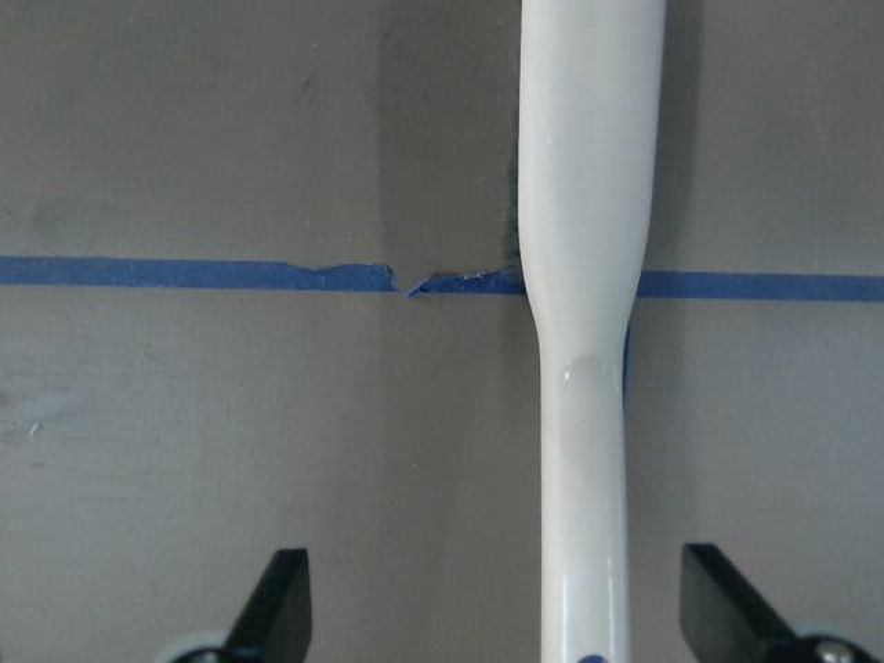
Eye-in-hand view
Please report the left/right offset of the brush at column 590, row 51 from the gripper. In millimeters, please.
That's 27 millimeters right.

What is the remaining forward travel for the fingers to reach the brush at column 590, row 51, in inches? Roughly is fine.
Around 1 inch forward.

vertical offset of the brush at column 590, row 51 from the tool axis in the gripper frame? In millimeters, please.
Move 131 millimeters up.

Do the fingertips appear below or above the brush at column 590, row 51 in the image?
The fingertips appear below the brush at column 590, row 51 in the image.

